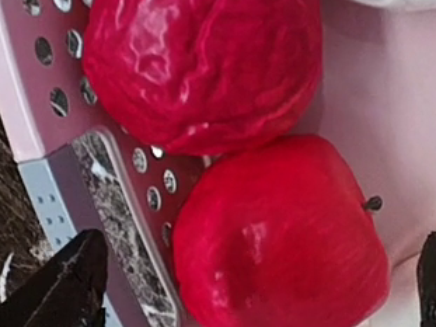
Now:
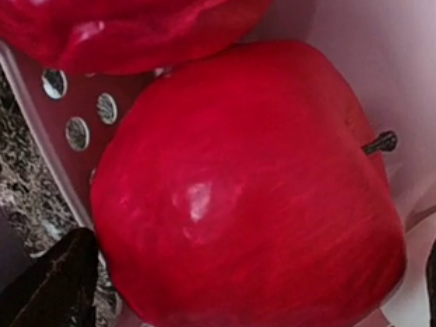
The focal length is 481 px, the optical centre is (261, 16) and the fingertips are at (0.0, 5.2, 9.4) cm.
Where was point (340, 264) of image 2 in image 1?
[349, 273]
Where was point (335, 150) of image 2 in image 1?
[344, 202]
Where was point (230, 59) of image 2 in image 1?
[276, 147]
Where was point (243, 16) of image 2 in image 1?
[286, 123]
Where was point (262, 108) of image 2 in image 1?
[292, 178]
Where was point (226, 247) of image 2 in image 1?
[277, 261]
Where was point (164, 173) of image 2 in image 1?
[236, 217]
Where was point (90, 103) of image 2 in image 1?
[160, 176]
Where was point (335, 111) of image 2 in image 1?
[342, 180]
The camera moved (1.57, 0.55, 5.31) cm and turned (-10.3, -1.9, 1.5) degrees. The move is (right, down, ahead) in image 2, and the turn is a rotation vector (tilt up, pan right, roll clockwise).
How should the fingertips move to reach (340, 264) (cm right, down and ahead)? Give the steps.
In image 1: (349, 273)
Lens distortion: too large to triangulate
Depth by eye: about 7.9 cm
Right of the camera: about 1.4 cm
Down from the camera: about 4.5 cm
Offset = (right, down, depth) - fingertips = (1.4, 4.5, 7.9) - (0.0, 5.2, 9.4) = (1.4, -0.7, -1.5) cm
If I closed now, would that point be between the fingertips? maybe
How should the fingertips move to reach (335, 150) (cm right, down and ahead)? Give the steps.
In image 1: (344, 202)
Lens distortion: too large to triangulate
Depth by eye: about 8.4 cm
Right of the camera = (x - centre x) * depth / focal length = (335 - 261) * 8.4 / 481 = 1.3 cm
Down from the camera = (y - centre y) * depth / focal length = (150 - 16) * 8.4 / 481 = 2.3 cm
Offset = (right, down, depth) - fingertips = (1.3, 2.3, 8.4) - (0.0, 5.2, 9.4) = (1.3, -2.9, -1.0) cm
If I closed now, would that point be between the fingertips? no
